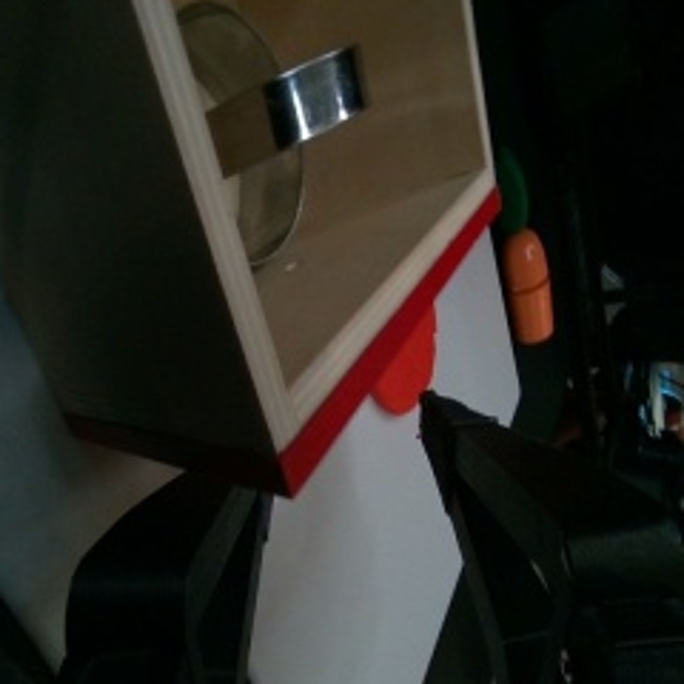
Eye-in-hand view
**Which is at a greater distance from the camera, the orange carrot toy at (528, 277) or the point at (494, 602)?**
The orange carrot toy at (528, 277).

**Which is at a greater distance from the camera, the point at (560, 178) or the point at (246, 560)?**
The point at (560, 178).

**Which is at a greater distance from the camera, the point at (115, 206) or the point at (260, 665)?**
The point at (260, 665).

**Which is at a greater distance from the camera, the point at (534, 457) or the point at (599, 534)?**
The point at (534, 457).

